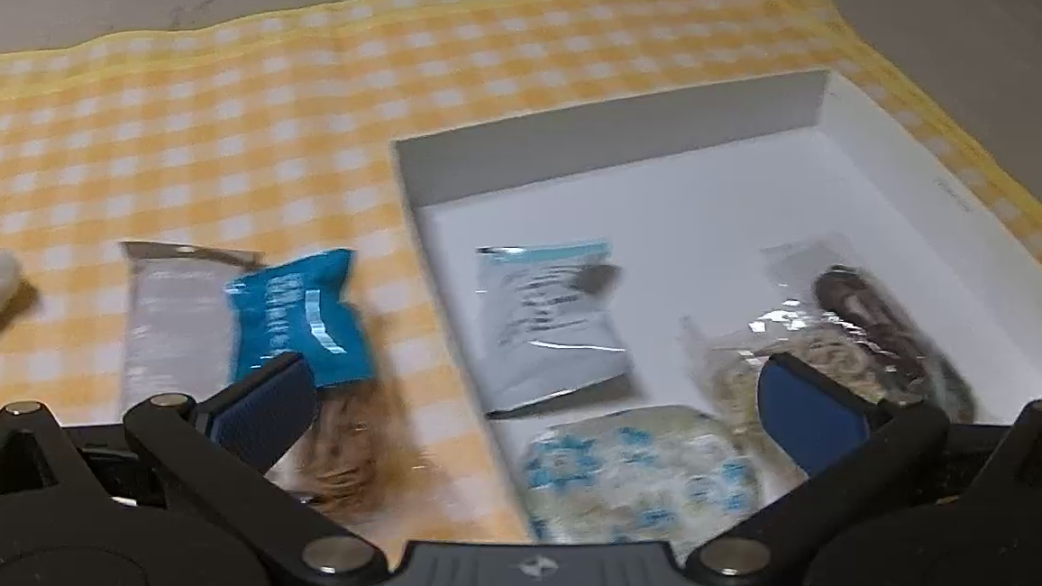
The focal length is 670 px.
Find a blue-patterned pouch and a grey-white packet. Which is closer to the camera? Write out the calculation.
Blue-patterned pouch: pixel (633, 472), depth ≈ 23.0 cm
Grey-white packet: pixel (552, 328), depth ≈ 29.5 cm
Comparison: 23.0 < 29.5
Answer: blue-patterned pouch
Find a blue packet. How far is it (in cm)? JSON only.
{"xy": [298, 318], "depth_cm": 27.3}
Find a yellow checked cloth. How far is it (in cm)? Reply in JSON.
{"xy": [177, 121], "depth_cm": 42.7}
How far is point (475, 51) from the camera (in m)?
0.505
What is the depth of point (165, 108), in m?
0.435
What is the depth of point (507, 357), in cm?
29.6
